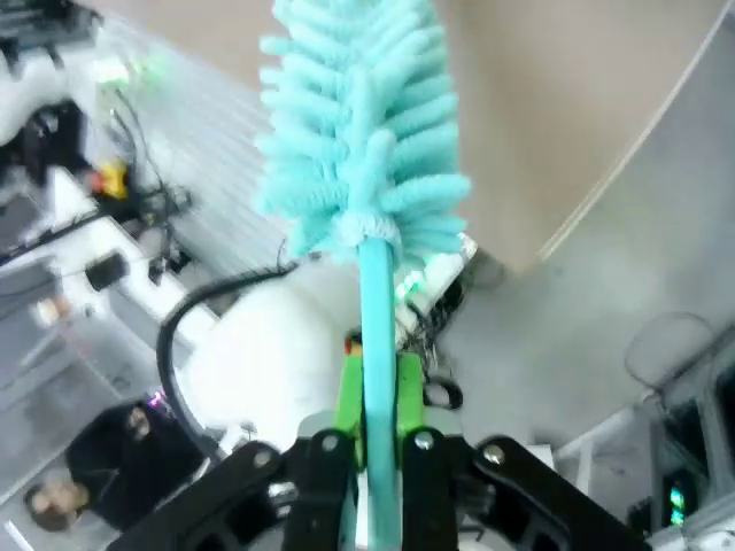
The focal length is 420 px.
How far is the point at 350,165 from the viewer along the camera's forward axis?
0.118 m

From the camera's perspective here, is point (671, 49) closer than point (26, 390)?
Yes

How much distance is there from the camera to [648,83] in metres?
0.299

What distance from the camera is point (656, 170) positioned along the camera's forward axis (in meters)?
0.999

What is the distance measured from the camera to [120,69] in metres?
0.740

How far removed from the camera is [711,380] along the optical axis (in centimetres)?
99.8

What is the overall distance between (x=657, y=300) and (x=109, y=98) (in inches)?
67.12

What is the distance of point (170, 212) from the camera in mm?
854

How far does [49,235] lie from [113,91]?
44.7 centimetres

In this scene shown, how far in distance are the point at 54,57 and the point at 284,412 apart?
886 mm

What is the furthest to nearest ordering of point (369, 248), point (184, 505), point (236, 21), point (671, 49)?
point (236, 21), point (671, 49), point (369, 248), point (184, 505)

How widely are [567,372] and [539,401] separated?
195 millimetres

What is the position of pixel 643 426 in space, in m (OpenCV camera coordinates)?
(0.958, 0.499, 1.155)

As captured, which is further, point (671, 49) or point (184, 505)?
point (671, 49)

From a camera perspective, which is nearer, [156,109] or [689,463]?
[156,109]

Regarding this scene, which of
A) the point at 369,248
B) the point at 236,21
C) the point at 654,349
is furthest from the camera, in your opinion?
the point at 654,349

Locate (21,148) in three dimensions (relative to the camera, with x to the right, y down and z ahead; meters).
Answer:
(-2.027, -0.786, 1.708)

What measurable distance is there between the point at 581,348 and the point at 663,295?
36.7 cm

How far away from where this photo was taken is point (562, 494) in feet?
0.263

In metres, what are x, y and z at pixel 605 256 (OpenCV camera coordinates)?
(0.775, -0.087, 1.196)

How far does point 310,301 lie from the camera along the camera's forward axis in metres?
0.468

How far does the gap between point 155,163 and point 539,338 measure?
1.366 metres

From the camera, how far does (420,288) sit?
2.177 ft
